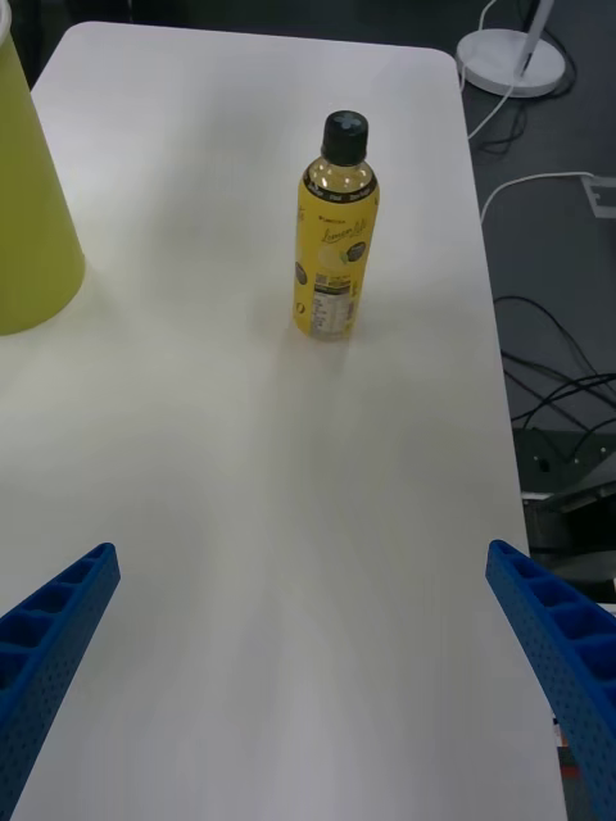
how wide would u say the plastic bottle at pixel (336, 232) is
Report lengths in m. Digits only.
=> 0.057
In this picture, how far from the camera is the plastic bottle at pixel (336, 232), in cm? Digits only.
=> 36.2
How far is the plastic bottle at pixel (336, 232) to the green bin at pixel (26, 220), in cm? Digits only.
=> 25.9
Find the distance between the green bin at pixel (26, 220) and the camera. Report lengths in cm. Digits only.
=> 41.2
